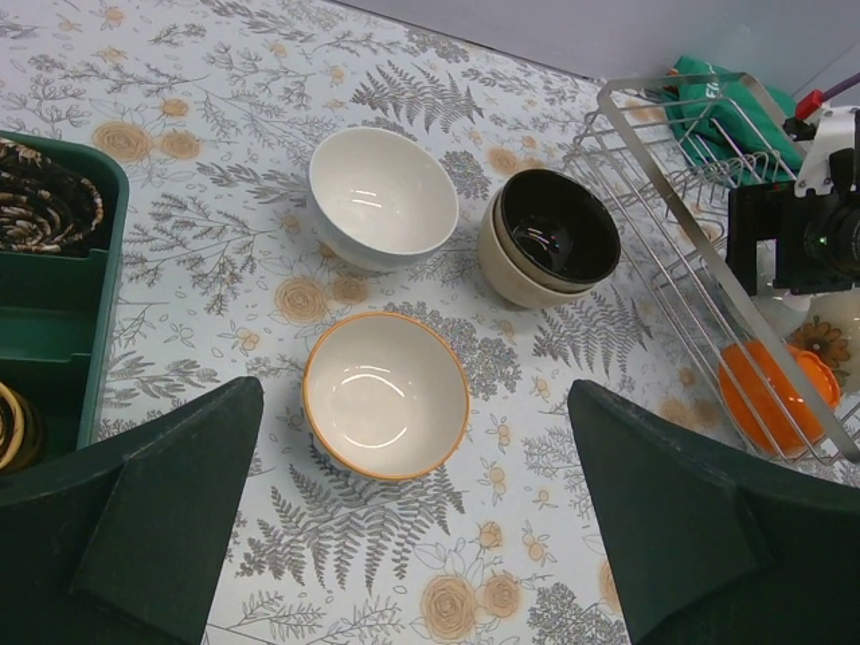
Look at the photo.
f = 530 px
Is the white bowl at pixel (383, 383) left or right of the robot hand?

Left.

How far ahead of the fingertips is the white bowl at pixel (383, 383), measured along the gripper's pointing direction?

About 0.138 m.

